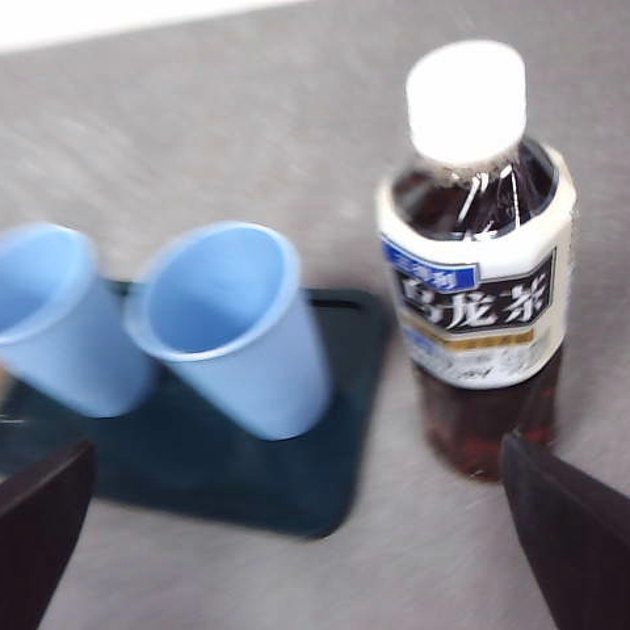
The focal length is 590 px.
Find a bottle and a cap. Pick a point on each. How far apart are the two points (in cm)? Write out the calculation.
Bottle: pixel (475, 217), depth ~ 16.9 cm
Cap: pixel (466, 85), depth ~ 15.6 cm
Offset across the image ~ 3.3 cm
Depth offset = 16.9 - 15.6 = 1.3 cm
Straight-line distance = sqrt(offset across the image**2 + depth offset**2) = sqrt(3.3**2 + 1.3**2) = 3.5 cm
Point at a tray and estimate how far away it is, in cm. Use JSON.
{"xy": [175, 456], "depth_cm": 35.8}
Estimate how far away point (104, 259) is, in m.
0.50
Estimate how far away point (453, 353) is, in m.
0.21
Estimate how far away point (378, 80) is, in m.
0.54
